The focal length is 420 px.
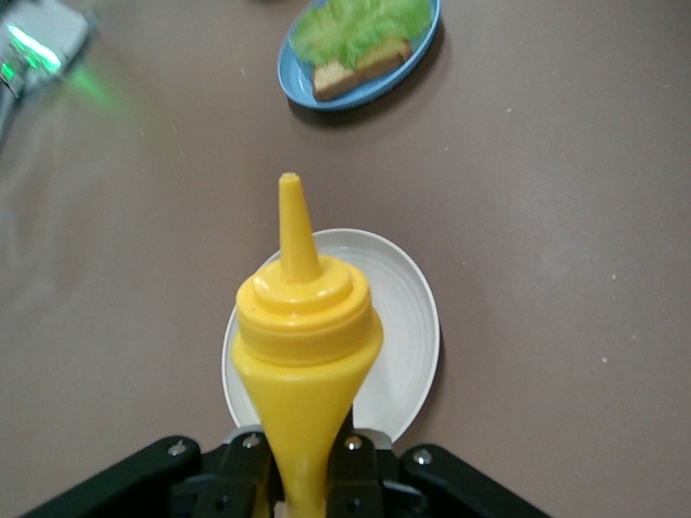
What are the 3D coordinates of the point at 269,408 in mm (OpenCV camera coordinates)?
(-21, 39, 111)

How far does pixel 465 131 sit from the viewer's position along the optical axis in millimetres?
383

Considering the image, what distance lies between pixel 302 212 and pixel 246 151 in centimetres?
42.9

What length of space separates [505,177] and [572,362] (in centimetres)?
15.6

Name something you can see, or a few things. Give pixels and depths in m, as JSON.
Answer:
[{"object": "yellow squeeze bottle", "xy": [307, 345], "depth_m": 0.107}]

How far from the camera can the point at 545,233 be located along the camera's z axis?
0.318 m

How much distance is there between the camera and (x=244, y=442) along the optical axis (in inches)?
4.60

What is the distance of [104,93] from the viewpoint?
74.0cm

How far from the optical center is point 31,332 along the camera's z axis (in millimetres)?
562

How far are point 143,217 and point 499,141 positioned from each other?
0.447 metres

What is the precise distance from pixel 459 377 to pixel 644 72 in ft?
0.930

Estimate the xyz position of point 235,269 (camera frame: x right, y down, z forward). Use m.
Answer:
(-0.119, 0.009, 0.444)

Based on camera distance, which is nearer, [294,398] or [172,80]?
[294,398]

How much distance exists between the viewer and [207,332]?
1.405 ft

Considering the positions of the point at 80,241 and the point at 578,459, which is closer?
the point at 578,459

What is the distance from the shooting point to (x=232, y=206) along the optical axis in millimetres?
483

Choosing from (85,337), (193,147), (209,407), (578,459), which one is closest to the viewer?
(578,459)

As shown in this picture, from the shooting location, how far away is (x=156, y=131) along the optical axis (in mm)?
618
